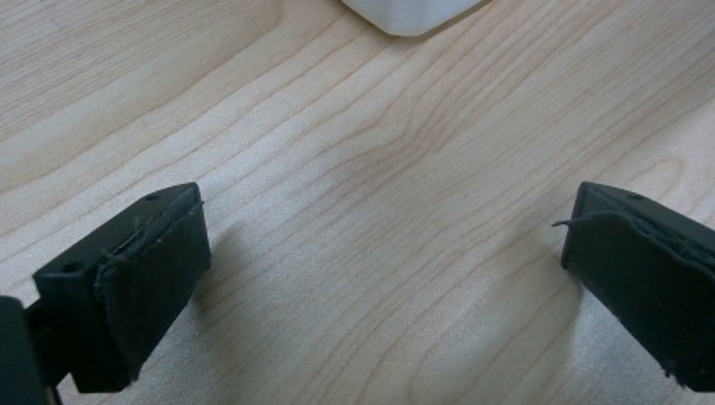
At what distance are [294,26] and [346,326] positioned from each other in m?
0.105

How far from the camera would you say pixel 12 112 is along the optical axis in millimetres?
118

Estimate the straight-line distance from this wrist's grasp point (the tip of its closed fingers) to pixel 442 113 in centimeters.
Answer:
3.6

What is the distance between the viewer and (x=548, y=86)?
121 mm

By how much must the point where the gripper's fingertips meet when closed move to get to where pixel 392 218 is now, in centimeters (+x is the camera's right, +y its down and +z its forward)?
(0.0, 0.3, -0.8)

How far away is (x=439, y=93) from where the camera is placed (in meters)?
0.121

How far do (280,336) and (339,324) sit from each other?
1.5 centimetres

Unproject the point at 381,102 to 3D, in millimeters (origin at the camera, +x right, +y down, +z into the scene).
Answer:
(8, -33, 119)

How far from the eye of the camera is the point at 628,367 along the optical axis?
0.294ft

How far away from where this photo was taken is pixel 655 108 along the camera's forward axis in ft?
0.387

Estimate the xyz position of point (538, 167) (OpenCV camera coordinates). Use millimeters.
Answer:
(55, -11, 110)

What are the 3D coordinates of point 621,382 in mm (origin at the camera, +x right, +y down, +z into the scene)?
(64, 44, 88)

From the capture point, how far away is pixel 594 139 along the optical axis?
0.373 ft

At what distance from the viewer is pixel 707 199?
106 mm

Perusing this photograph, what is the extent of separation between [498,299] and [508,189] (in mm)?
32

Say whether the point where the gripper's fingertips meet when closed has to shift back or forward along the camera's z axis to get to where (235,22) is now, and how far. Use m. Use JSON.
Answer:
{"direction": "forward", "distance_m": 0.021}

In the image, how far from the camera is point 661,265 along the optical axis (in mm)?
62

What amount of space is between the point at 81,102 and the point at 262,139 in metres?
0.063

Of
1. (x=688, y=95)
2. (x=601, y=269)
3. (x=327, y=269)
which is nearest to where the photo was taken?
(x=601, y=269)

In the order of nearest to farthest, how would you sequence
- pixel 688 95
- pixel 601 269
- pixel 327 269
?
1. pixel 601 269
2. pixel 327 269
3. pixel 688 95

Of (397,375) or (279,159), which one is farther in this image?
(279,159)

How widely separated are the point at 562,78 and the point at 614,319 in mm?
78

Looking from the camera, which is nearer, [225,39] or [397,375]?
[397,375]

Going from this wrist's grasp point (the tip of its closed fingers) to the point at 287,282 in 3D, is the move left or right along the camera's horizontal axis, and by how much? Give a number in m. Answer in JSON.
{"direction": "left", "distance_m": 0.028}

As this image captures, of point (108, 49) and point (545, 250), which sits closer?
point (545, 250)

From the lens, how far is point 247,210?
105 millimetres

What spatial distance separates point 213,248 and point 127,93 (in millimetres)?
64
